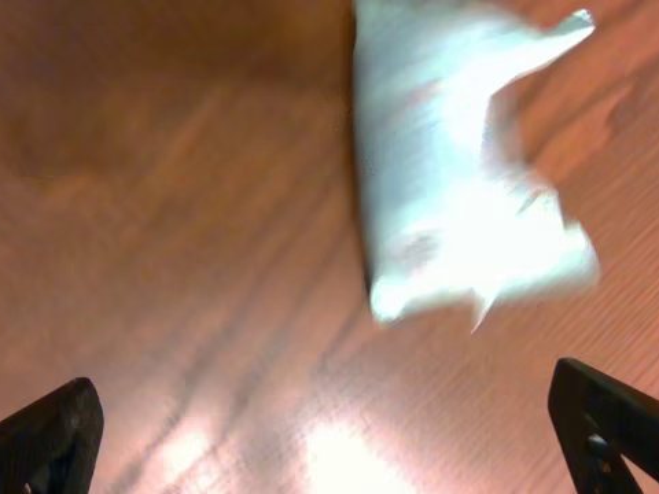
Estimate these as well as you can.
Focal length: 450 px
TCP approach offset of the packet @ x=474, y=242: 11.0 cm
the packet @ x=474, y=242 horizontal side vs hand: right
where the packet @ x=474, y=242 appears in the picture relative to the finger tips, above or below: above
